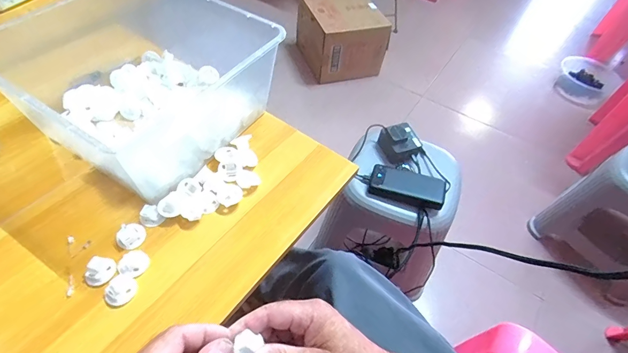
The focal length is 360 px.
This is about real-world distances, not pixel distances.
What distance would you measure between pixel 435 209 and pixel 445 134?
0.82 metres

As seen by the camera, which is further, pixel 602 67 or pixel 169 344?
pixel 602 67

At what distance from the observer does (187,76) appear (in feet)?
2.03

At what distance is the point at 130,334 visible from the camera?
0.39 meters

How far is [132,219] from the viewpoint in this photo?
46.8cm

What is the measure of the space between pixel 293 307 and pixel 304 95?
4.179 ft

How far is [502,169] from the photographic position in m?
1.40

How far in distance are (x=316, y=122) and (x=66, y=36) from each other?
1.07m

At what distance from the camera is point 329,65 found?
1396 mm

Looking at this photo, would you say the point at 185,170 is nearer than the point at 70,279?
No

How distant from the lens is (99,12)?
61.0cm

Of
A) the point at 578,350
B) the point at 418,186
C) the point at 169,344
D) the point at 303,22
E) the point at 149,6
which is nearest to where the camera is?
the point at 169,344

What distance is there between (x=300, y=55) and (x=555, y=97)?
113.6cm

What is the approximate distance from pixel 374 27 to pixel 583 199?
0.85m

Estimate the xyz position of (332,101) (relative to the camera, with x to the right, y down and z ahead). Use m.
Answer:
(0.078, -0.318, 1.520)

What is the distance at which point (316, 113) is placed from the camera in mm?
1557

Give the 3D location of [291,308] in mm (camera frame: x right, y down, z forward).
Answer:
(-19, 116, 315)

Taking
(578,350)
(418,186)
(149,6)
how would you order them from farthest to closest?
(578,350) > (418,186) > (149,6)

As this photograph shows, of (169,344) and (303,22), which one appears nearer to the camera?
(169,344)

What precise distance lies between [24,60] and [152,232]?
0.41 m

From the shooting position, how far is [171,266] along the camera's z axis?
436 mm

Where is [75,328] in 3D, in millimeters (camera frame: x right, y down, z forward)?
(-256, 163, 385)

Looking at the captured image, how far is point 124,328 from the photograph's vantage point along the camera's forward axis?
389mm
